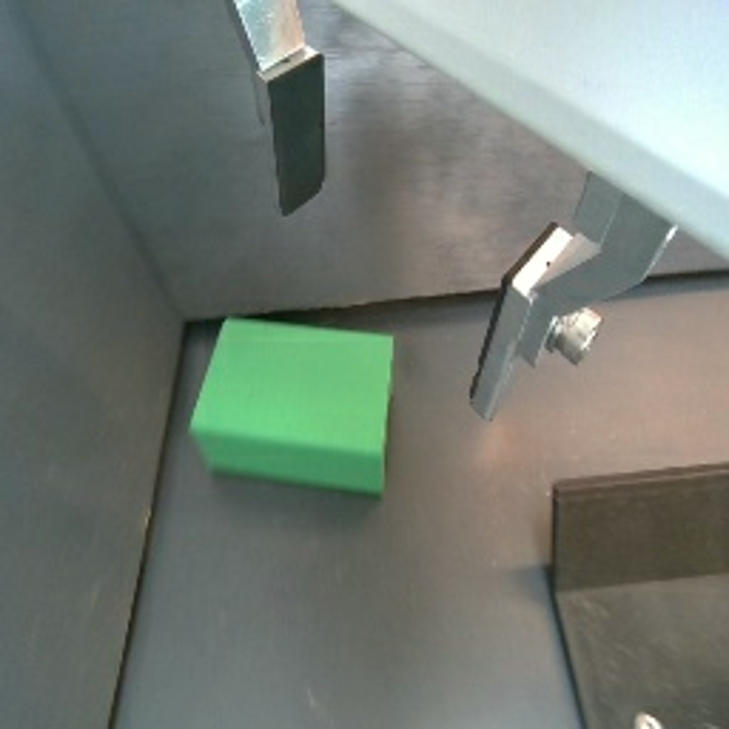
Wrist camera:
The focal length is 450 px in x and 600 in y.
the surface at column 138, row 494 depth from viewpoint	0.236 m
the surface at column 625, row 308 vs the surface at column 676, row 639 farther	the surface at column 625, row 308
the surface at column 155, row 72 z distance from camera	0.283 m
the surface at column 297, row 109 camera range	0.156 m
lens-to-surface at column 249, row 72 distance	0.284 m
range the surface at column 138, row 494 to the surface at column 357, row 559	0.119 m
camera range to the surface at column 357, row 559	0.229 m
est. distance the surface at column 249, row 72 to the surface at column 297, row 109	0.154 m
